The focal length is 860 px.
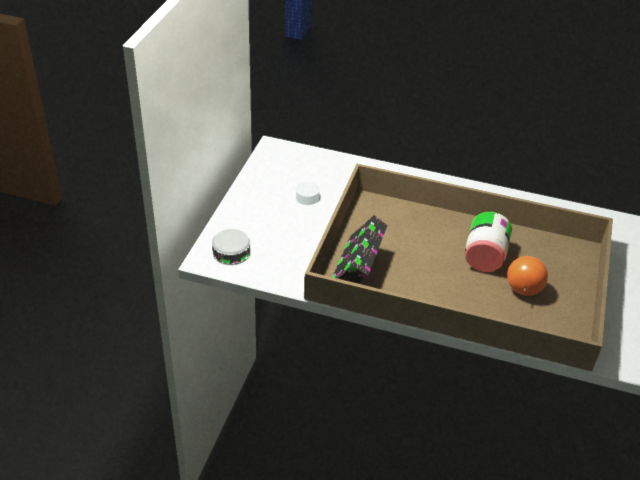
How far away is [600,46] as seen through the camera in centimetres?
454.3

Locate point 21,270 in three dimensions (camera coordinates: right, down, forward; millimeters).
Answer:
(-1096, 112, 3146)

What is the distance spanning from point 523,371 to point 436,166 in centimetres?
114.0

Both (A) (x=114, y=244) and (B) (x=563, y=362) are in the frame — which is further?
(A) (x=114, y=244)

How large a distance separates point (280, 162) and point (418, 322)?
24.65 inches

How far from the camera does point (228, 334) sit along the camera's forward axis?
2.494 m

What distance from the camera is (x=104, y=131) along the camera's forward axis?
12.506 ft

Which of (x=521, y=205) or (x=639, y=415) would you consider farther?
(x=639, y=415)

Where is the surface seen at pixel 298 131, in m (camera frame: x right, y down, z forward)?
(-0.097, -0.489, 3.865)

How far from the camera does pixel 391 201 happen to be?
2.057 meters

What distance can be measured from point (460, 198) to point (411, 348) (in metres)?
1.036

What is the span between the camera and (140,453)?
2.586 metres

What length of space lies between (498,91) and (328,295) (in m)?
2.677

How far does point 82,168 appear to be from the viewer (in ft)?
11.839

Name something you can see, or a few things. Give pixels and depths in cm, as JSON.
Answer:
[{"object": "can", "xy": [231, 246], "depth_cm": 187.2}, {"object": "jar", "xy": [488, 241], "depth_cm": 183.3}]

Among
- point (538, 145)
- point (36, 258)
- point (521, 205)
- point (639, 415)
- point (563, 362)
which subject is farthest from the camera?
point (538, 145)

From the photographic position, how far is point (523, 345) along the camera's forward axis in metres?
1.702

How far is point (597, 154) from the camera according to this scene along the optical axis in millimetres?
3815
